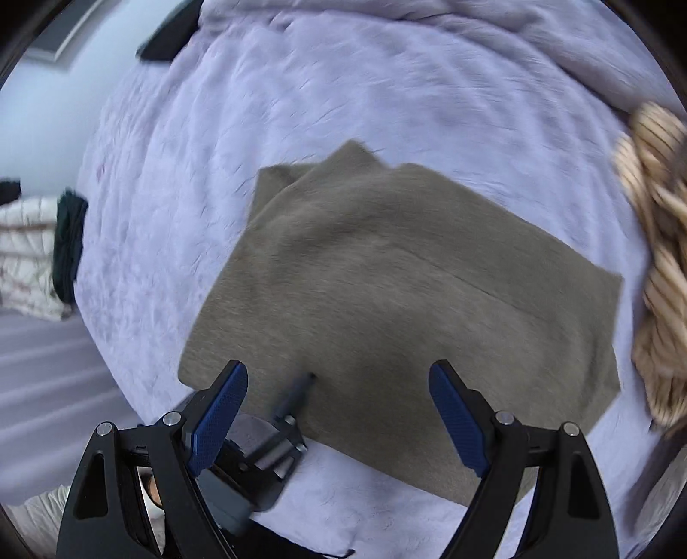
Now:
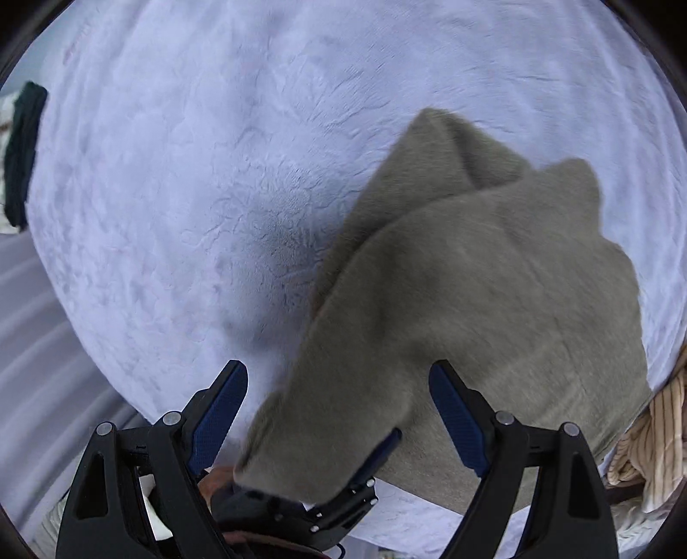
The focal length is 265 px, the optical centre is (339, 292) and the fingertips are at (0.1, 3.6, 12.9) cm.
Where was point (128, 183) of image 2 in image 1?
[153, 248]
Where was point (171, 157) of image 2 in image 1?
[174, 229]
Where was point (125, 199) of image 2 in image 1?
[151, 258]
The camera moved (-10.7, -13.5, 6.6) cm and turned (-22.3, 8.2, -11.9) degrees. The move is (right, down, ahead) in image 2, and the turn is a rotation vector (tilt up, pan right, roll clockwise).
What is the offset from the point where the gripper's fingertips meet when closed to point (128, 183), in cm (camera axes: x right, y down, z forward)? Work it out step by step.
Match in image 1: (153, 248)
Lens distortion: too large to triangulate
Depth ≈ 14.4 cm
Right of the camera ≈ -16.5 cm
Down from the camera ≈ -8.5 cm
From the fingertips = (right, down, depth) - fingertips = (-16.5, -8.5, 14.4) - (0.1, 3.6, 12.9) = (-16.6, -12.1, 1.5) cm
Between the fingers? no
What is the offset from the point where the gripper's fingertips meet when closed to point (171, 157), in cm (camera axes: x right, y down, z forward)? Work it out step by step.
Match in image 1: (174, 229)
Lens distortion: too large to triangulate
Depth ≈ 13.2 cm
Right of the camera ≈ -11.1 cm
Down from the camera ≈ -8.9 cm
From the fingertips = (right, down, depth) - fingertips = (-11.1, -8.9, 13.2) - (0.1, 3.6, 12.9) = (-11.2, -12.5, 0.3) cm
Between the fingers? no
